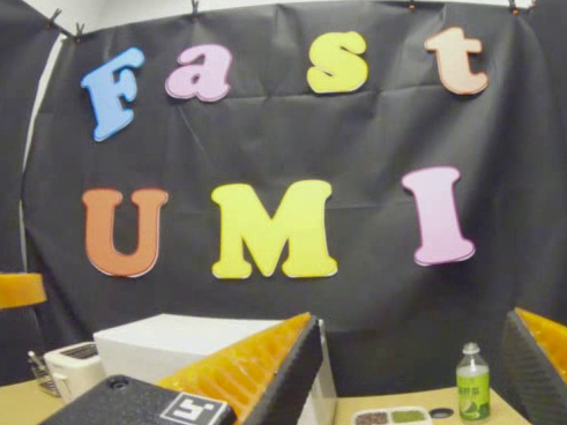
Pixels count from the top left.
Of the two, point (415, 246) and point (248, 179), the one nearest the camera is point (415, 246).
Of the two, point (119, 244) and point (475, 168), the farther is point (119, 244).
The picture puts point (531, 271) at a depth of 82.9 centimeters.
Along the camera's viewing axis, point (408, 97) is 101.0 centimeters out.
Along the camera's viewing axis, point (531, 171) is 87.0 centimeters out.
The segment joining point (119, 244) and point (475, 168) has a length of 108.7 centimeters.
Point (415, 246) and point (248, 179) are 51.8 centimeters apart.
